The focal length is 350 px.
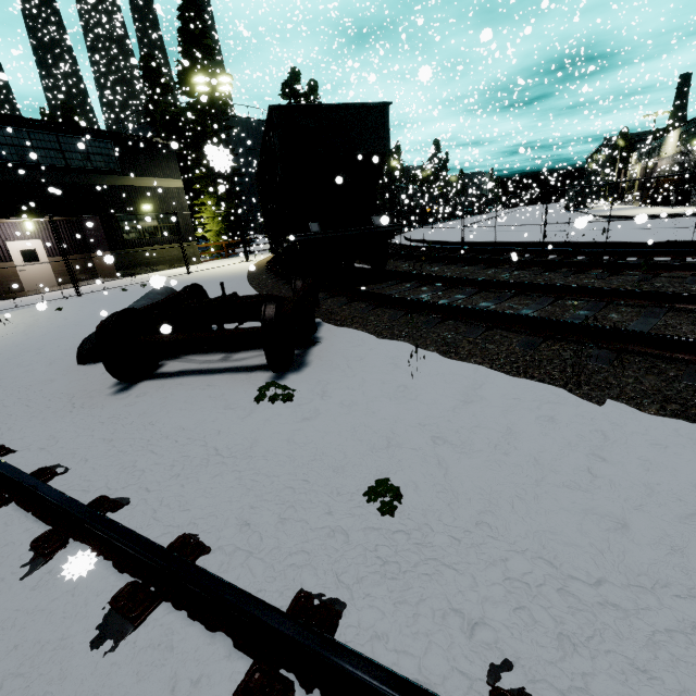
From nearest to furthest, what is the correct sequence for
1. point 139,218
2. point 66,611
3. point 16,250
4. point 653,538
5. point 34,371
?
1. point 66,611
2. point 653,538
3. point 34,371
4. point 16,250
5. point 139,218

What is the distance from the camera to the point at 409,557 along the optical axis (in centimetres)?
186

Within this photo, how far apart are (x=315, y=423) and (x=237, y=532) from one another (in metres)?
1.36

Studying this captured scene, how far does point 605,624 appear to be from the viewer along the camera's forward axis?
58.1 inches

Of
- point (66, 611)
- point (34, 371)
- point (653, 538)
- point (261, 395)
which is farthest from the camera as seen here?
point (34, 371)

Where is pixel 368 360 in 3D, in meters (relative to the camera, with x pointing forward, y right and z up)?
(4.68, 0.27, -0.17)

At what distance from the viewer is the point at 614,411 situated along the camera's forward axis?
302cm

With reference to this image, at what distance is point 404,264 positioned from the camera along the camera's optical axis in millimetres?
12906

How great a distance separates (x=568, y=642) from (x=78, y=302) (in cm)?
1575

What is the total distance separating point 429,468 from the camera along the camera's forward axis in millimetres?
2576

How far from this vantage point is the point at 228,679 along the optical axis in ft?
4.53

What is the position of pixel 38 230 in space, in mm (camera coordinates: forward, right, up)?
(18438, -16392, 6251)

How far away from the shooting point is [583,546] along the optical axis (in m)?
1.89

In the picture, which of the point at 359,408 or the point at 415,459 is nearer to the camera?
the point at 415,459

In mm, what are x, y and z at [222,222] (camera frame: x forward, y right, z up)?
(27781, -10027, 10027)

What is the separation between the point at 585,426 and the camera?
2.88 meters

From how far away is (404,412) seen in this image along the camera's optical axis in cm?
334

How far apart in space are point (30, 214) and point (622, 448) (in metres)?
22.7

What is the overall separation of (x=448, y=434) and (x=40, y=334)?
9785 mm

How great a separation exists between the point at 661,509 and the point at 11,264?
81.9 feet

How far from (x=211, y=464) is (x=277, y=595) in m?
1.41

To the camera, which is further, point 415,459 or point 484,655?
point 415,459

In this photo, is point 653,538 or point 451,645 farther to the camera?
point 653,538
